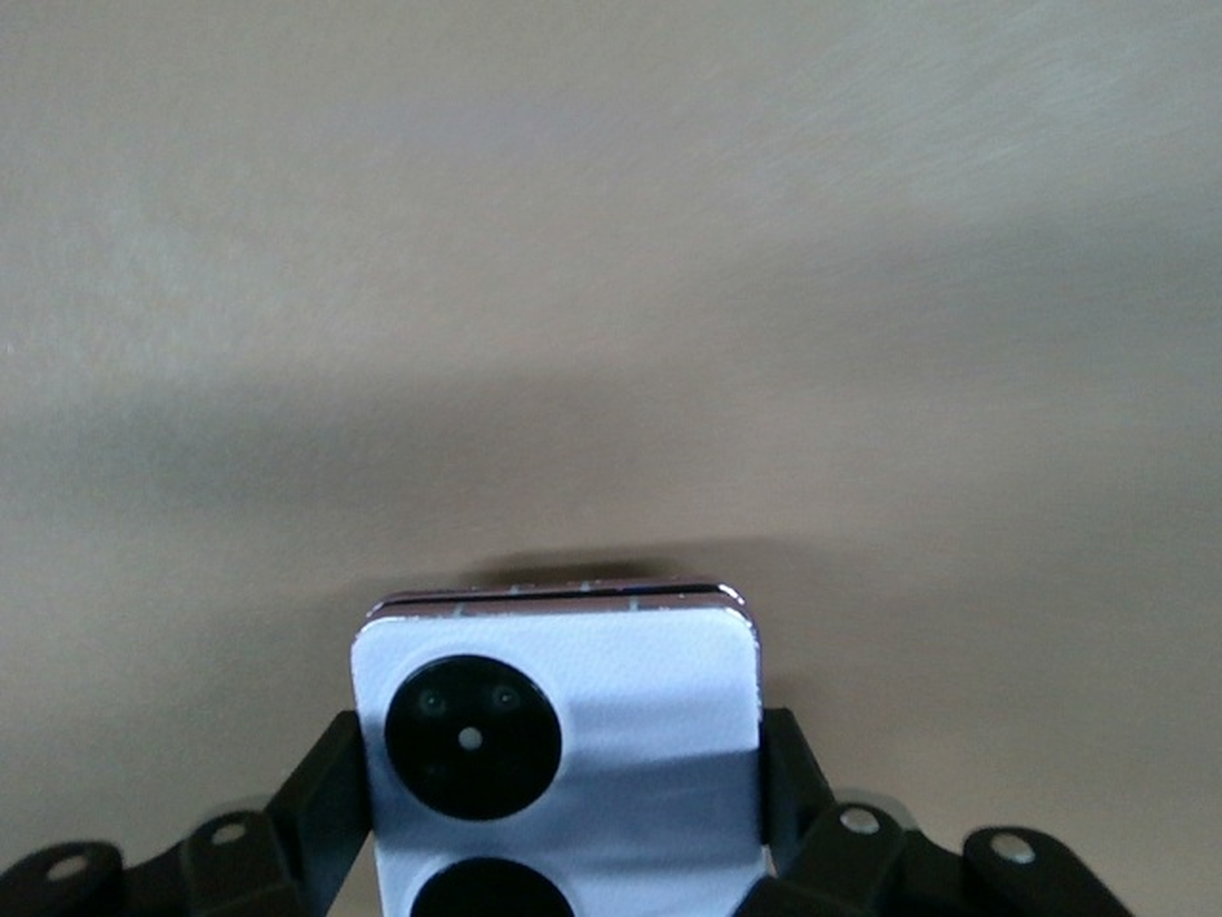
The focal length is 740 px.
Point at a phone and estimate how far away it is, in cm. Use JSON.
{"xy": [562, 734], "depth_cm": 13.3}
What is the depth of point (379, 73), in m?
0.144
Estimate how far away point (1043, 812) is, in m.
0.181
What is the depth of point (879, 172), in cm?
14.7
